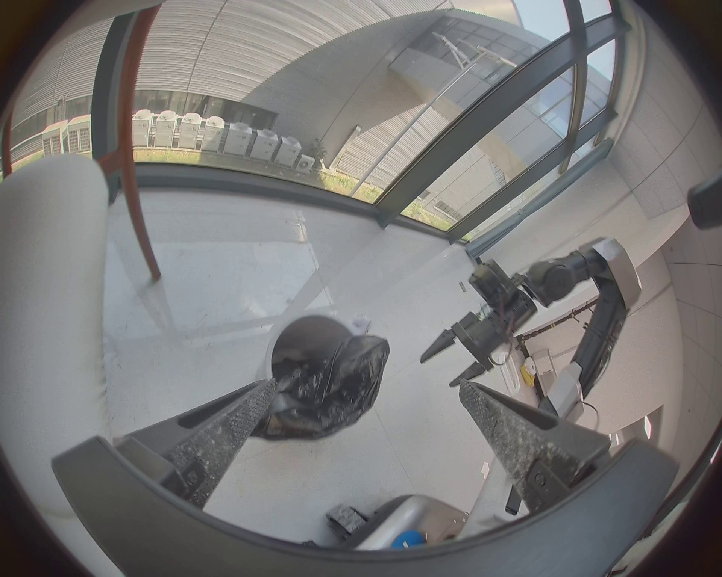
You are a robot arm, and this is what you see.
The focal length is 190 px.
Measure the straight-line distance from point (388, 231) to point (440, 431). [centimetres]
130.1 cm.
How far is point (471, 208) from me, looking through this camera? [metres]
2.088 m.
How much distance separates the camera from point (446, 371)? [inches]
41.3 in.
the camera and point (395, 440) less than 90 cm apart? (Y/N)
Y.
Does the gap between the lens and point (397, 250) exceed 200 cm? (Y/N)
N.
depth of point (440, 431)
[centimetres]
78.7 cm.
